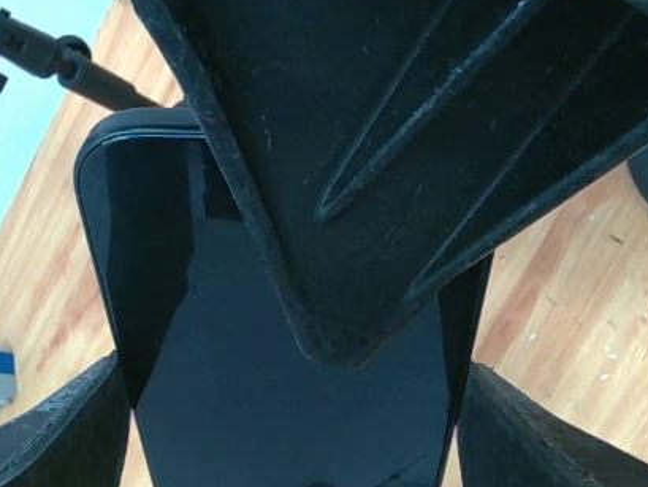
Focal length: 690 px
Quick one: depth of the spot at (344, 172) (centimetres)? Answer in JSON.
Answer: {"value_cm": 9.3}
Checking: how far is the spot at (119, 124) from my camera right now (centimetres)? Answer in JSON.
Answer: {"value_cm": 11.0}
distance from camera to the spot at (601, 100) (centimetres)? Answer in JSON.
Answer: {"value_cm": 8.3}
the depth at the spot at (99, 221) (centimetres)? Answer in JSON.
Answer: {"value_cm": 11.9}
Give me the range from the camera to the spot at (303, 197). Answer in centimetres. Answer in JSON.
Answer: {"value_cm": 9.7}
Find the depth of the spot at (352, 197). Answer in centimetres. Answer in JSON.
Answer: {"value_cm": 9.6}
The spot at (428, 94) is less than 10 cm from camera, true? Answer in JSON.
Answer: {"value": true}
